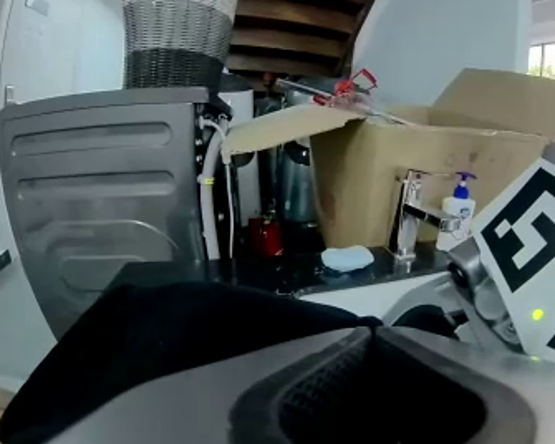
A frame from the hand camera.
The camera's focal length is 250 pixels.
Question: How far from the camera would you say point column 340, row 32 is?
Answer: 66.1 in

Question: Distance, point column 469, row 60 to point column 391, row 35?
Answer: 33.1 in

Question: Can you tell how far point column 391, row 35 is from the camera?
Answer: 52.9 in

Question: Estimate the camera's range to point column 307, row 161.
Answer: 55.6 in

